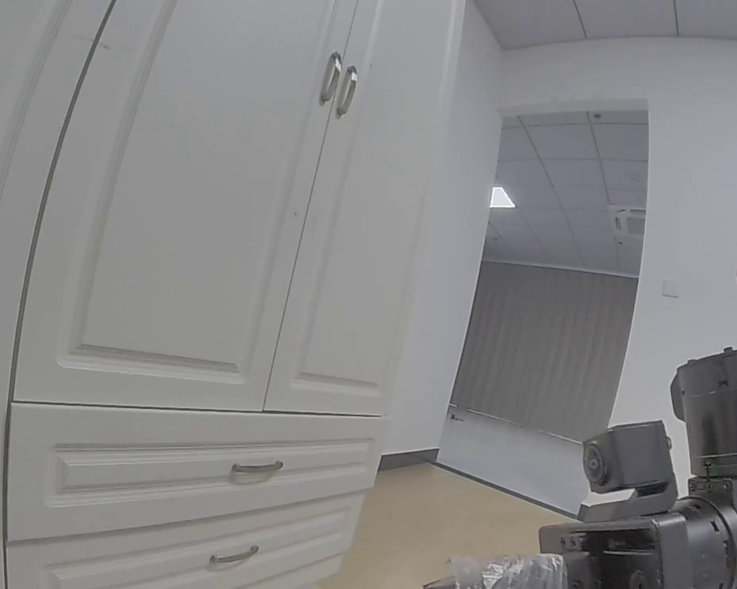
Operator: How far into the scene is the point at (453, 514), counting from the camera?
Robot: About 161.4 centimetres
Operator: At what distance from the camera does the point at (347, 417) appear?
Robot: About 83.4 centimetres
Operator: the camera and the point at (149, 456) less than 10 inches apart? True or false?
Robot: False
